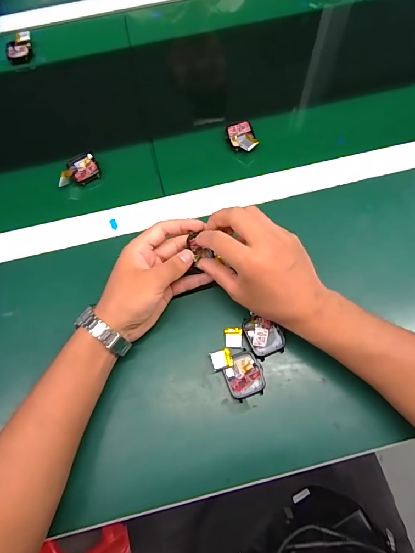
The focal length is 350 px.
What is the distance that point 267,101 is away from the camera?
1.049 metres

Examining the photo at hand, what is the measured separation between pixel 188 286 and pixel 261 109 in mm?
878

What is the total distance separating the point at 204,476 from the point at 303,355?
0.157m

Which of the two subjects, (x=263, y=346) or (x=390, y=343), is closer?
(x=390, y=343)

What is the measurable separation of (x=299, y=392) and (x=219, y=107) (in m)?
1.007

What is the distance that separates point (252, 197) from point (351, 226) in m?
0.127

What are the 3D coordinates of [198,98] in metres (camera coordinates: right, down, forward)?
(-0.029, -0.563, 1.113)

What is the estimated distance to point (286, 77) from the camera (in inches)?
38.51

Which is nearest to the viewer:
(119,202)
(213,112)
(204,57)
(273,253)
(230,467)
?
(273,253)

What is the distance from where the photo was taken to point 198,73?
41.84 inches

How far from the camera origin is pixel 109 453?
345 millimetres

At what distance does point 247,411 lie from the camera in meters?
0.362

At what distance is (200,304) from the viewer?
40.1 centimetres

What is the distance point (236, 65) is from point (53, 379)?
1022 mm

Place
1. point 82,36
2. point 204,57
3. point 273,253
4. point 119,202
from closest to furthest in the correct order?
point 273,253 → point 119,202 → point 82,36 → point 204,57

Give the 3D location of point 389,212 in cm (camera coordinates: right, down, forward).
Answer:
(22.3, -7.9, 43.2)

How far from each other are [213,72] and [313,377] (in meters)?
0.995

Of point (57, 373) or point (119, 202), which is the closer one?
point (57, 373)

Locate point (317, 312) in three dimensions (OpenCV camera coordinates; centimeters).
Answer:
(10.2, 3.4, 32.5)

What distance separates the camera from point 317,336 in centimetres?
32.7

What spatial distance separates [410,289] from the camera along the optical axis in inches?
15.86

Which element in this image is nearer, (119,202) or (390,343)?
(390,343)

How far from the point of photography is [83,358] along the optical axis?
325mm
